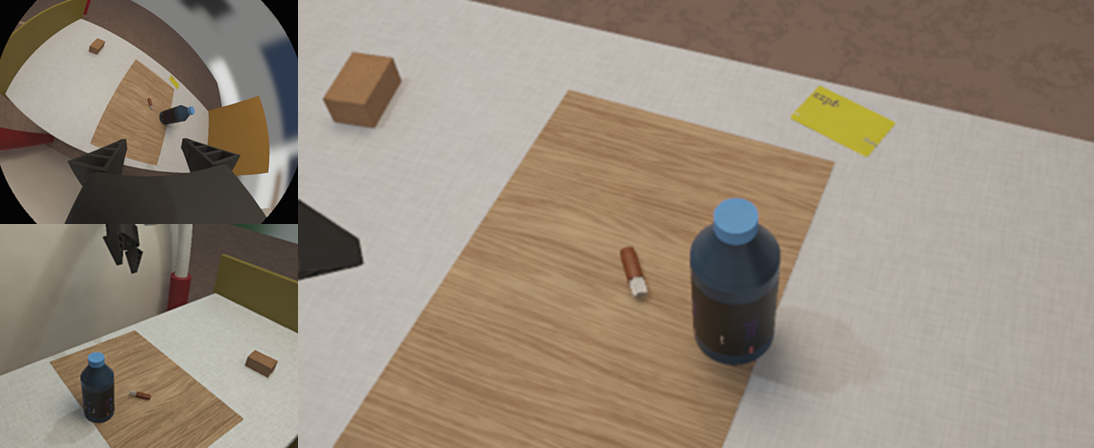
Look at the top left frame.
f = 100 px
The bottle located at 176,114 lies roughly 26 cm from the fingertips.
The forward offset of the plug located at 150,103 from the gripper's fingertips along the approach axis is 30 cm.
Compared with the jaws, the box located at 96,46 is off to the left.
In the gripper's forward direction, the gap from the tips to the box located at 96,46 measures 25 cm.
